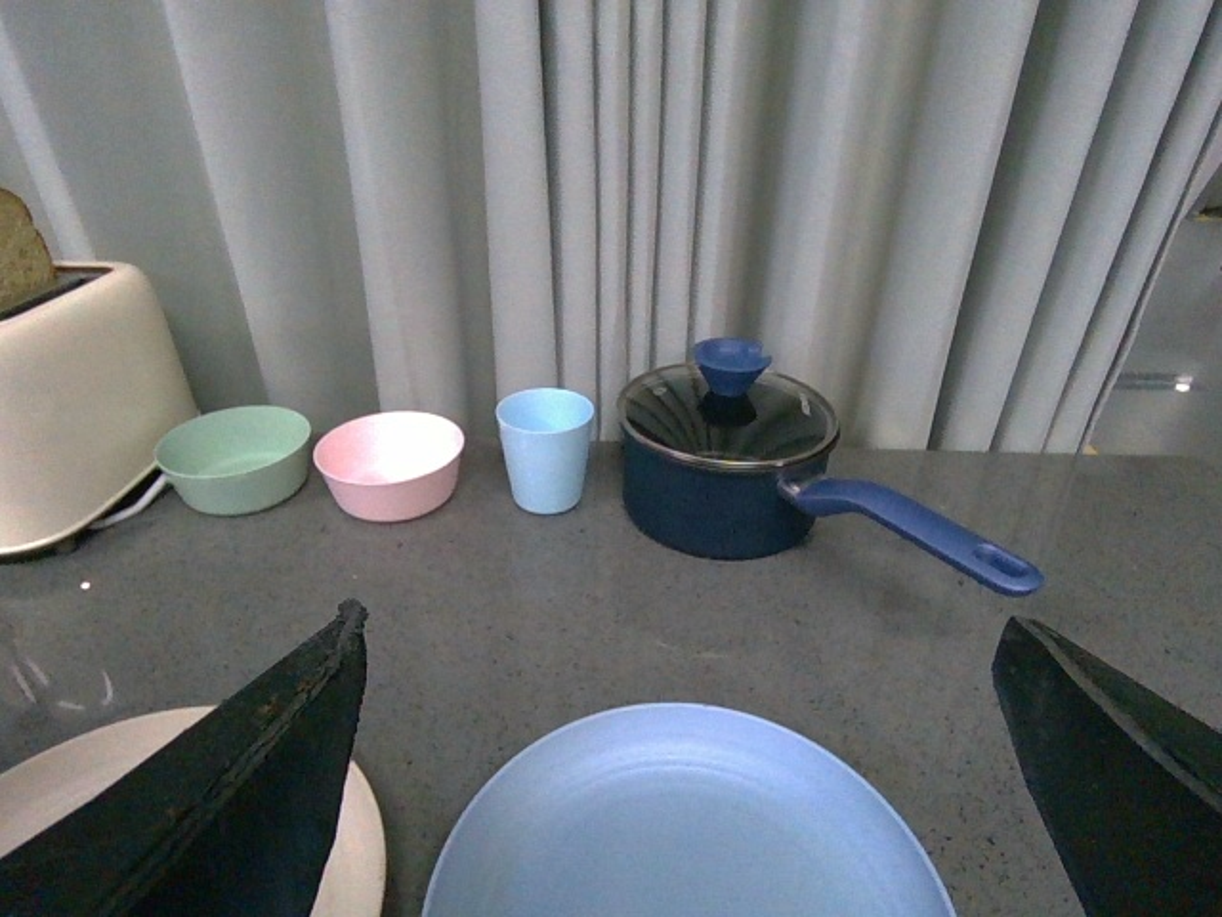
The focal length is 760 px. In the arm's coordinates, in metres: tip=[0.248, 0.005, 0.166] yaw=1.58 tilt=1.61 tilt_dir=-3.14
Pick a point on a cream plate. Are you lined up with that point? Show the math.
Cream plate: pixel (62, 778)
Spot straight below the gripper: below the picture
Error right in the picture: about -0.278 m
Error up in the picture: about 0.175 m
Picture right, in the arm's axes = (cos(yaw), sin(yaw)) = (cos(1.58), sin(1.58)) = (-0.009, 1.000)
Picture up, in the arm's axes = (-sin(yaw), cos(yaw)) = (-1.000, -0.009)
Move = error right * picture right + error up * picture up = -0.278 * (-0.009, 1.000) + 0.175 * (-1.000, -0.009) = (-0.172, -0.280) m
Goal = tip + move = (0.248, 0.005) + (-0.172, -0.280) = (0.076, -0.275) m
Distance to move = sqrt((-0.172)^2 + (-0.280)^2) = 0.329 m
Lined up (within 0.02 m)? 0.329 >= 0.02, so no
